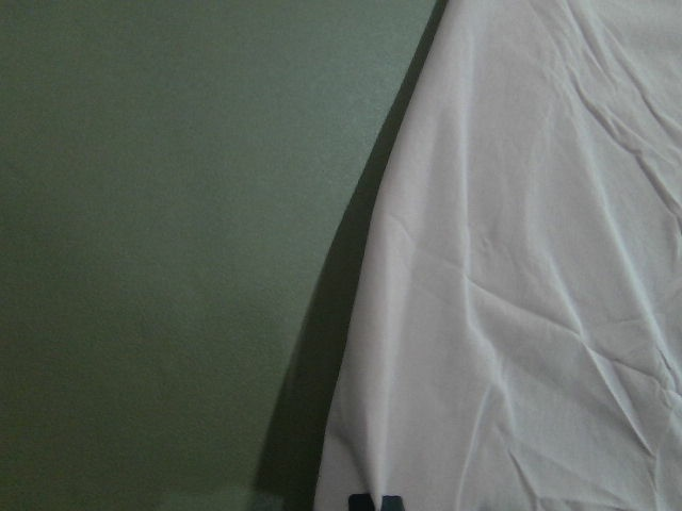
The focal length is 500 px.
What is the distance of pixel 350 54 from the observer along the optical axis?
0.650 feet

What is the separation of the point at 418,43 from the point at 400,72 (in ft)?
0.060

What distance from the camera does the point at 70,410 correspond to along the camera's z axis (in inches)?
5.63

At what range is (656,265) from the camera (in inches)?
10.68

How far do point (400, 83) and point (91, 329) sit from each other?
14.9cm

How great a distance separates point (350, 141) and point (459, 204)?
55 mm

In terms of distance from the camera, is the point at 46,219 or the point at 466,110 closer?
the point at 46,219

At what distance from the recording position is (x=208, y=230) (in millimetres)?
166

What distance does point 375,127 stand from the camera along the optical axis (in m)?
0.200

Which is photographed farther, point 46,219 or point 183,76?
point 183,76

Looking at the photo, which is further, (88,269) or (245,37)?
(245,37)

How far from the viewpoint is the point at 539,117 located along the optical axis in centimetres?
24.0

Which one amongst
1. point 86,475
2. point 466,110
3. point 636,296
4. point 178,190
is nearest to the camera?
point 86,475

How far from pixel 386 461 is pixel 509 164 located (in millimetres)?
140

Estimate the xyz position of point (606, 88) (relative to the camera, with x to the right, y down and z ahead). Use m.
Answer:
(0.143, -0.091, 0.266)

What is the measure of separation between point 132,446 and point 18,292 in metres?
0.056

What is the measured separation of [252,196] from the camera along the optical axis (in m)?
0.174

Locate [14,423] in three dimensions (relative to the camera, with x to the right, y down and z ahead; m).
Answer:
(-0.091, 0.046, 0.136)

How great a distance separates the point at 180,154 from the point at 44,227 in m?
0.046

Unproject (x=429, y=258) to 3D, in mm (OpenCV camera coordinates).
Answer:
(36, 0, 202)

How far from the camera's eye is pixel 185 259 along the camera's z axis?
0.162 meters

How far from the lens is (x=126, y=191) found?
6.13 inches

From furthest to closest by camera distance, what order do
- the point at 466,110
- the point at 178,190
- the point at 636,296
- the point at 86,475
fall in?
1. the point at 636,296
2. the point at 466,110
3. the point at 178,190
4. the point at 86,475
